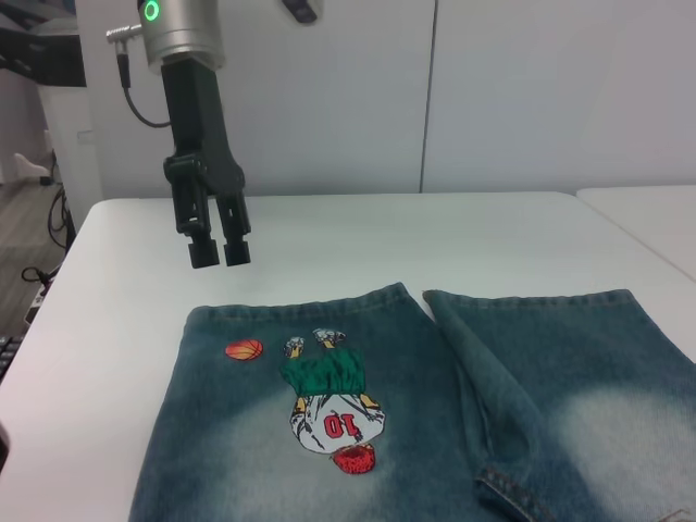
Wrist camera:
Q1. whats closer to the camera the surface at (33, 169) or the surface at (128, 367)
Options: the surface at (128, 367) | the surface at (33, 169)
A1. the surface at (128, 367)

Q2. Camera-to-surface at (97, 471) range?
Options: 9 inches | 25 inches | 15 inches
A2. 15 inches

Q3. Looking at this photo, what's the depth of the surface at (295, 29)?
Options: 13 inches | 29 inches | 62 inches
A3. 29 inches

Q4. how much deeper in the frame is the surface at (336, 211) than the surface at (421, 497)
Options: 10 inches | 15 inches
A4. 15 inches

Q5. depth from camera for the surface at (400, 236)
Options: 27 inches | 19 inches
A5. 27 inches

